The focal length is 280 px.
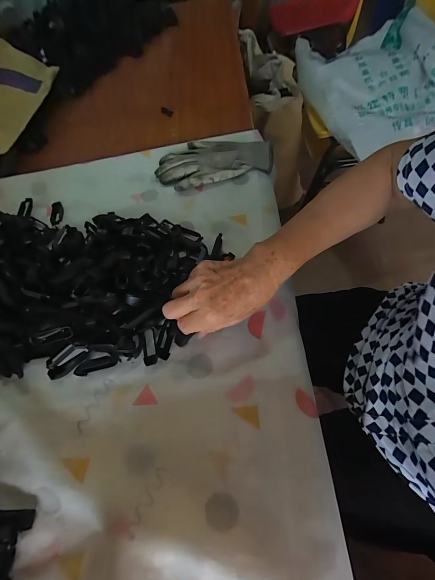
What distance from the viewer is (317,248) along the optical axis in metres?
0.329

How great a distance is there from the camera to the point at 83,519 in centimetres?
28.2

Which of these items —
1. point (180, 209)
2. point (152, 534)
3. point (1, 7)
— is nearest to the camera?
point (152, 534)

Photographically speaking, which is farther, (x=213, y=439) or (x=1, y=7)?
(x=1, y=7)

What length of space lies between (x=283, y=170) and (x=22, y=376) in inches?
39.79

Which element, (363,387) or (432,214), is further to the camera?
(363,387)

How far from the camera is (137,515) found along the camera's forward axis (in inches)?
10.85

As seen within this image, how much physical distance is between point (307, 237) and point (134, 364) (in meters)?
0.266

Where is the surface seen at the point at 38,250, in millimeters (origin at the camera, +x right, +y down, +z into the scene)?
(-284, -63, 442)

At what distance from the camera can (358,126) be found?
0.737 meters

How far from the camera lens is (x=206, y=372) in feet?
1.125

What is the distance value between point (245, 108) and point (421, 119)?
1.426 feet

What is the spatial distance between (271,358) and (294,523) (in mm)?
160

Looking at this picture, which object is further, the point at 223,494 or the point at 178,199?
the point at 178,199

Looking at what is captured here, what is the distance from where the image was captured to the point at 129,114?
2.331 feet

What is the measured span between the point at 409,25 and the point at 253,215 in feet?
2.603

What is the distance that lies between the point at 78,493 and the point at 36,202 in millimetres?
480

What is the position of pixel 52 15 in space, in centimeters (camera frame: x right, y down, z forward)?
(-42.6, -70.6, 71.8)

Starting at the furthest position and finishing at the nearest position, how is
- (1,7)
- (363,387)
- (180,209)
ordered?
(1,7) > (180,209) > (363,387)

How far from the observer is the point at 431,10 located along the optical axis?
0.682 m

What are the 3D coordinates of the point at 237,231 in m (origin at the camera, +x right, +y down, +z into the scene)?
(0.032, -0.095, 0.451)

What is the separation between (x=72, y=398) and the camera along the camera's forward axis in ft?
1.133

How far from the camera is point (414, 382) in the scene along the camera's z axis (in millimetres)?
308
